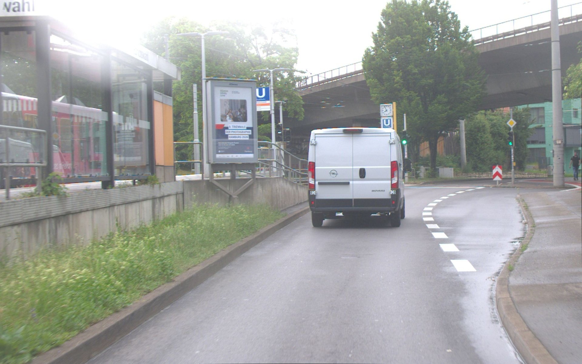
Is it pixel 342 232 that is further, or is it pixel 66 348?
pixel 342 232

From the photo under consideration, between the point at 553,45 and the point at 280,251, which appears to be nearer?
the point at 280,251

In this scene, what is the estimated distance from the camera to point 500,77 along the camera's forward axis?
78.0 metres

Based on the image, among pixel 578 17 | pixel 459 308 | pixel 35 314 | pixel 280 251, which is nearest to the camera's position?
pixel 35 314

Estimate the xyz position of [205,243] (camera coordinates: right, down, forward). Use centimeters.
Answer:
(-123, 96, 1535)

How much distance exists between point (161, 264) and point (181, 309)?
1492 millimetres

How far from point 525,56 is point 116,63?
196ft

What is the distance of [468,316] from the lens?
33.0ft

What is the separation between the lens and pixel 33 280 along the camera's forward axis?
9231 mm

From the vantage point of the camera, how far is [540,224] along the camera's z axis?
22.1 meters

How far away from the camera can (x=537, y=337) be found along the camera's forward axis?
831 centimetres

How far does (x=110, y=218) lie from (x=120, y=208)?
0.67 metres

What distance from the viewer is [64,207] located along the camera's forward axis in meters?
14.0

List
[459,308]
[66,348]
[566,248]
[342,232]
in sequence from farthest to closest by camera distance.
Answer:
[342,232] > [566,248] > [459,308] > [66,348]

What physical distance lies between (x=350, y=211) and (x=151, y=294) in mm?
11943

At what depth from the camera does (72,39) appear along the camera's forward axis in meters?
15.3

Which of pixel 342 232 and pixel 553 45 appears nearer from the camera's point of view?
pixel 342 232

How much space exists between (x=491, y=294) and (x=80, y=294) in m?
4.82

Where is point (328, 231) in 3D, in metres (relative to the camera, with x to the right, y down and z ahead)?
(0.83, 1.12, 21.88)

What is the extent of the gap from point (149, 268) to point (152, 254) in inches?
40.7

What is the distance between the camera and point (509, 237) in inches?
771

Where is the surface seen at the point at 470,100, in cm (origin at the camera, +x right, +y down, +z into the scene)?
(1170, -500, 6685)

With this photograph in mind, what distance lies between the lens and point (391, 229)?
2223 centimetres
